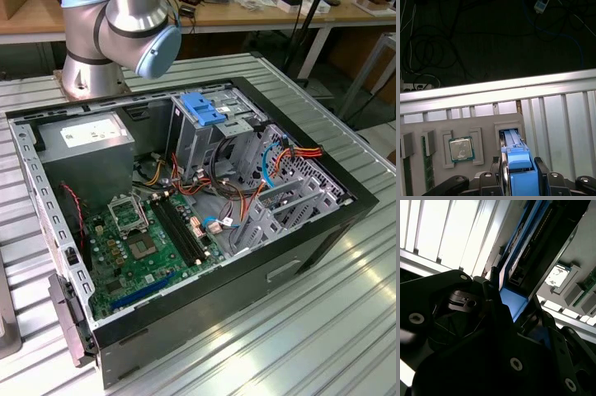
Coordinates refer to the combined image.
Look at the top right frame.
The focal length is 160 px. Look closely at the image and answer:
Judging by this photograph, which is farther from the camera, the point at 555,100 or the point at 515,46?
the point at 515,46

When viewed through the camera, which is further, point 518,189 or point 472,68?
point 472,68

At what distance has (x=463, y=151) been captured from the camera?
0.26 m

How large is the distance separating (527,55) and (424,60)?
2.292ft

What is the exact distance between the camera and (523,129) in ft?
0.90

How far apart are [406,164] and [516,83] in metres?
0.22

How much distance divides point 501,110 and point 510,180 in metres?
0.17

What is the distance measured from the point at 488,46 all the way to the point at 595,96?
93.3 cm

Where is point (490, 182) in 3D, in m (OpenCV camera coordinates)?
(-0.005, 0.049, 0.094)

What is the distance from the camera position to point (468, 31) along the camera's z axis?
3.651 feet

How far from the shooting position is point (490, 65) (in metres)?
1.11

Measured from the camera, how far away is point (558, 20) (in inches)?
43.64

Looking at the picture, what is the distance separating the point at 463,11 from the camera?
43.84 inches

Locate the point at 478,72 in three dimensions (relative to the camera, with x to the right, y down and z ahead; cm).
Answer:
(-13.0, -17.5, 110.7)

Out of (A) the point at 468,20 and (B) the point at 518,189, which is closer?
(B) the point at 518,189

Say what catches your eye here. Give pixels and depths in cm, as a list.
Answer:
- processor chip (461,147): 25.7 cm
- grey parts tray (458,124): 27.0 cm
- memory stick (426,161): 24.8 cm
- disk (517,163): 11.7 cm

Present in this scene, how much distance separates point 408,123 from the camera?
10.71 inches

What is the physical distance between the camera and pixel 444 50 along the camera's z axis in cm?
111.6
